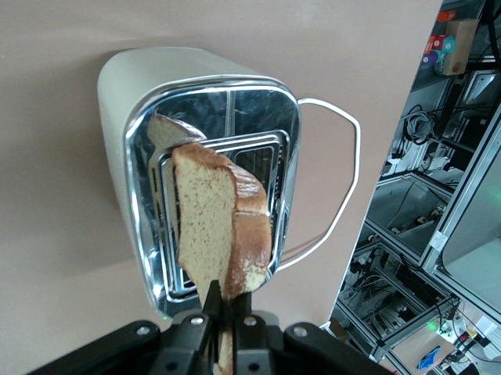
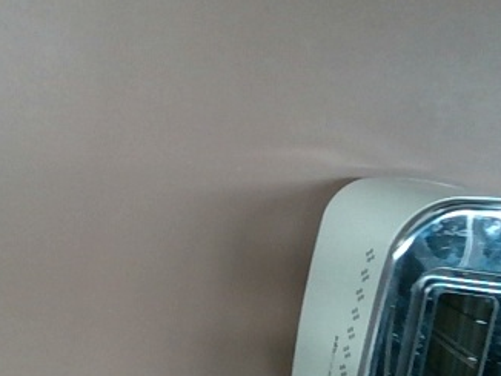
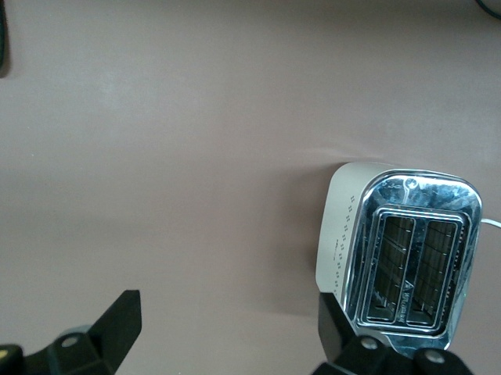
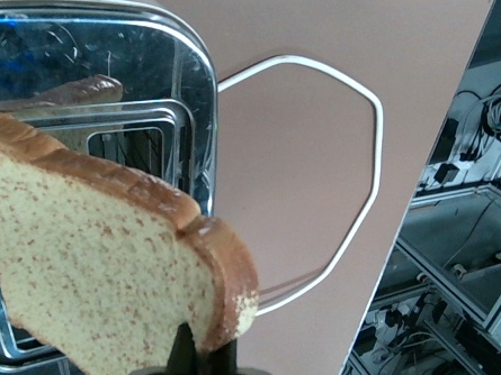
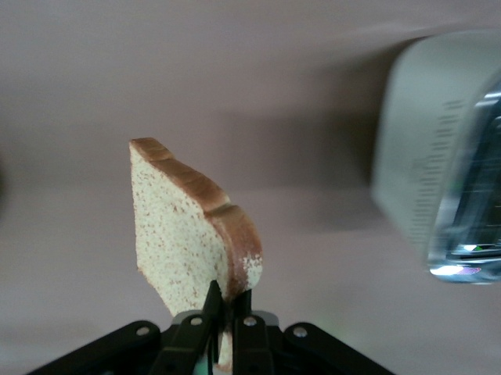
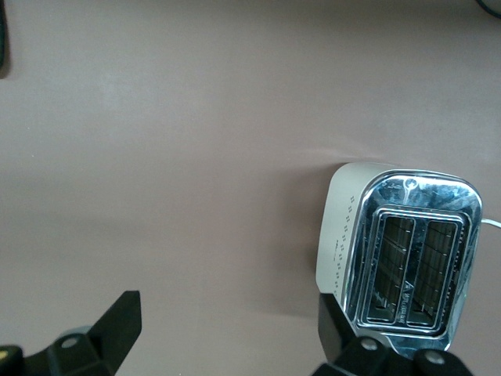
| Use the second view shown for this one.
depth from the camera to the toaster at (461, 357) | 38.4 centimetres |
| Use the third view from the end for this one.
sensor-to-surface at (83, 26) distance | 17.4 centimetres |
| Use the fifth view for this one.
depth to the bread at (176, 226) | 16.0 centimetres |
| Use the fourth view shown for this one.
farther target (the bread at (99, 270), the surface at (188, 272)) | The bread at (99, 270) |
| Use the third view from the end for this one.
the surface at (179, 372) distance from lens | 12.4 centimetres |
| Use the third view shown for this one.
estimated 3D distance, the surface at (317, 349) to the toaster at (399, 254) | 31.1 centimetres |
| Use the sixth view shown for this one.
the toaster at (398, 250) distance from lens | 37.9 centimetres |
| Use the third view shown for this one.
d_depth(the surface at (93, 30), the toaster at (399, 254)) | 11.6 centimetres |
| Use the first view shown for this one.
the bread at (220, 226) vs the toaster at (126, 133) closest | The bread |
